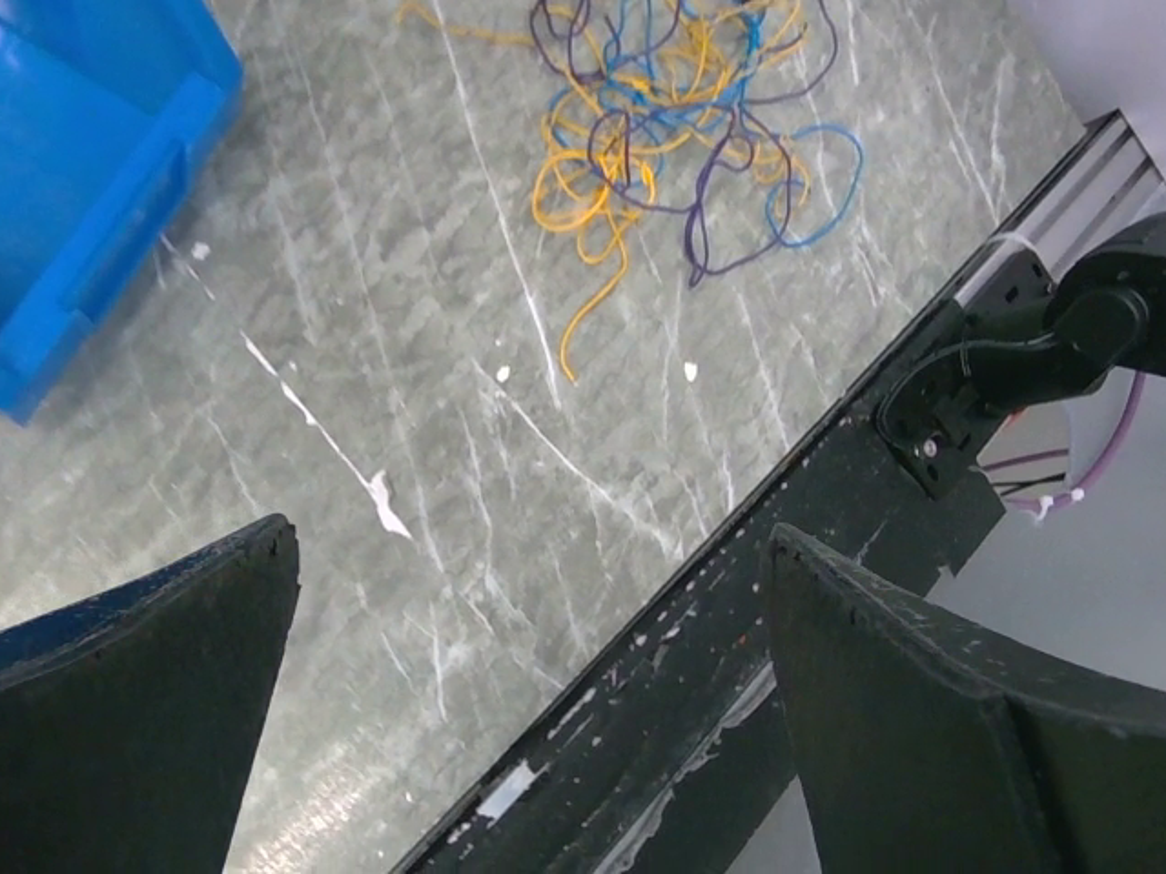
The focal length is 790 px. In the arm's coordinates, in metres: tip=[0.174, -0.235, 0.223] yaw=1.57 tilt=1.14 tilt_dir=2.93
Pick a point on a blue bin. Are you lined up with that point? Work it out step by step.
Blue bin: at (8, 122)
Spot straight below the gripper: (343, 572)
Error right in the image ≈ -0.144 m
Error up in the image ≈ 0.171 m
Image right, in the arm's axes = (cos(yaw), sin(yaw)) = (cos(1.57), sin(1.57)) = (0.001, 1.000)
Image up, in the arm's axes = (-sin(yaw), cos(yaw)) = (-1.000, 0.001)
Move = error right × image right + error up × image up = -0.144 × (0.001, 1.000) + 0.171 × (-1.000, 0.001) = (-0.171, -0.144) m
New position = tip + move = (0.174, -0.235) + (-0.171, -0.144) = (0.003, -0.379) m
Length of the move = √((-0.171)² + (-0.144)²) = 0.224 m
Lined up (within 0.02 m)? 0.224 ≥ 0.02, so no
